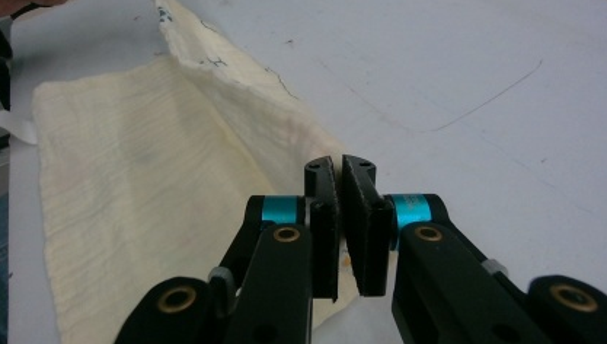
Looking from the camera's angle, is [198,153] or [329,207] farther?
[198,153]

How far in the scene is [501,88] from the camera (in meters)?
0.23

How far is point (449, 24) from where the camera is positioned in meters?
0.28

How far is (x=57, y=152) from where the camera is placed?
25.3cm

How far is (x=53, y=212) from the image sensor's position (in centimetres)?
21.7

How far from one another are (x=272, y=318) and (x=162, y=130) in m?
0.24

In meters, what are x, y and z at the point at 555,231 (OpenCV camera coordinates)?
(0.132, 0.031, 0.164)

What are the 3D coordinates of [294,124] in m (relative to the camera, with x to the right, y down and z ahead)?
(-0.004, -0.024, 0.161)

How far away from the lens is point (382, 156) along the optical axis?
0.21 metres

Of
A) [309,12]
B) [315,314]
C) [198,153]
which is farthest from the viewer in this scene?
[309,12]

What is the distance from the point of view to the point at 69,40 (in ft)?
1.20

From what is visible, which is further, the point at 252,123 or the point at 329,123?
the point at 329,123

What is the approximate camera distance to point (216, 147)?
0.759ft

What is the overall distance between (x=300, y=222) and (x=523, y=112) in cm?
20.7

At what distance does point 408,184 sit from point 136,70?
27.6cm

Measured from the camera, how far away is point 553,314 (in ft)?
0.16

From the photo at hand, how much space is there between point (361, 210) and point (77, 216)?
8.38 inches
